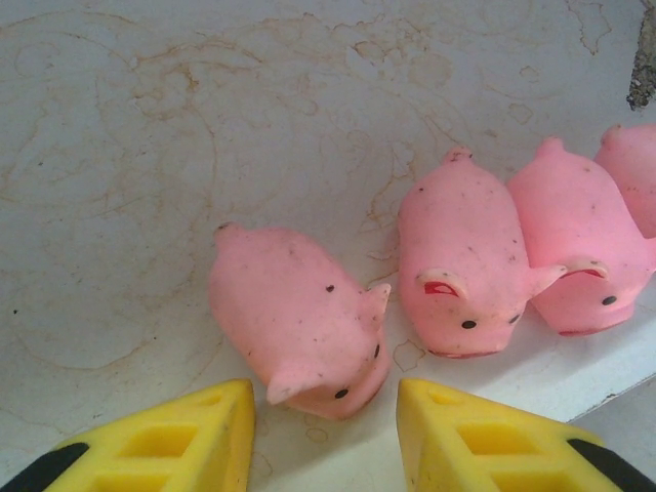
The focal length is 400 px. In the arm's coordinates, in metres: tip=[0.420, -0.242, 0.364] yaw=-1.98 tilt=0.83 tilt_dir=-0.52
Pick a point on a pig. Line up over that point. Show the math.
Pig: at (298, 323)
Where the gripper would land: (325, 399)
Gap right in the picture ≈ -0.008 m
Gap up in the picture ≈ 0.014 m
Picture right, in the arm's axes = (cos(yaw), sin(yaw)) = (cos(-1.98), sin(-1.98)) = (-0.398, -0.917)
Picture up, in the arm's axes = (-sin(yaw), cos(yaw)) = (0.917, -0.398)
Move = gap right · picture right + gap up · picture up = -0.008 · (-0.398, -0.917) + 0.014 · (0.917, -0.398) = (0.016, 0.002) m
Target = tip + move = (0.420, -0.242) + (0.016, 0.002) = (0.436, -0.240) m
Length of the move = √(0.016² + 0.002²) = 0.016 m
Lined up to begin with (within 0.02 m)? 0.016 < 0.02, so yes
